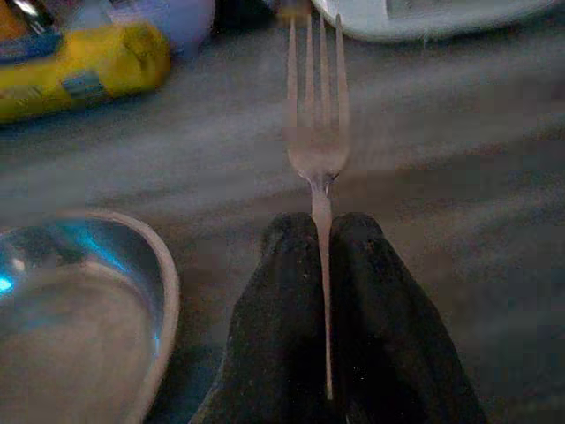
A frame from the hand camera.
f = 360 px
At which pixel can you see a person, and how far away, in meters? No person in this image
